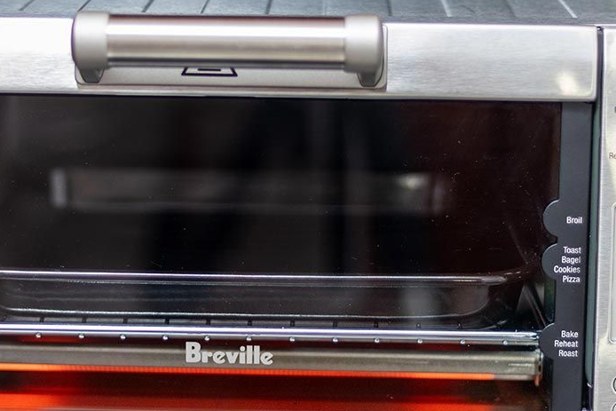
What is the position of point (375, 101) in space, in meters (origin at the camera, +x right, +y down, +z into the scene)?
(0.04, -0.06, 0.79)

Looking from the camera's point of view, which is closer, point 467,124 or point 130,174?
point 467,124

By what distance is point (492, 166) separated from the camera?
0.78 metres

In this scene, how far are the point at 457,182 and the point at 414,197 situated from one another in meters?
0.04

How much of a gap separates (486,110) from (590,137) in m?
0.06

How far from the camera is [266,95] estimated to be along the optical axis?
2.45 ft

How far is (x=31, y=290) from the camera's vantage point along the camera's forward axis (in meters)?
0.80

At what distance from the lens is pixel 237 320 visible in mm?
795

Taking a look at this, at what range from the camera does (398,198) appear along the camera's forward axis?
84cm

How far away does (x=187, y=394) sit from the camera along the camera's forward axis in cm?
80

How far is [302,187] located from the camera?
34.2 inches

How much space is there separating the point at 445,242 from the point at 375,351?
0.24 feet

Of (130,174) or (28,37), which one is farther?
(130,174)

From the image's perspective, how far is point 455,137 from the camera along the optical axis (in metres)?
0.78

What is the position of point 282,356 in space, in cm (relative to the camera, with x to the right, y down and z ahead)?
(-1, 8, 80)

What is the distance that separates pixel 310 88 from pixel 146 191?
0.20 meters

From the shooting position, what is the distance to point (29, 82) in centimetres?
74

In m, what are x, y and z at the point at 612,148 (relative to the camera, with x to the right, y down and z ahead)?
(0.16, -0.03, 0.76)

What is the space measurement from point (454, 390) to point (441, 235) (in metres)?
0.09

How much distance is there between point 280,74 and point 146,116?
0.24 meters
